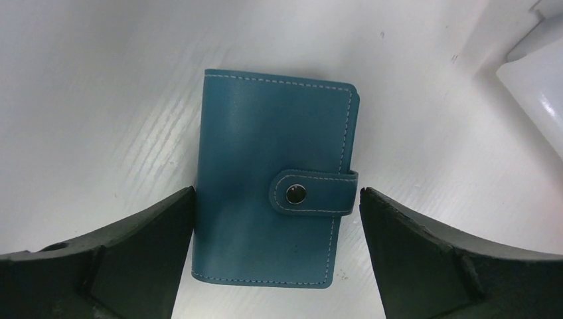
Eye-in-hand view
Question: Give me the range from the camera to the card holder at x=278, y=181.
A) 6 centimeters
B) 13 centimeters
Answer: B) 13 centimeters

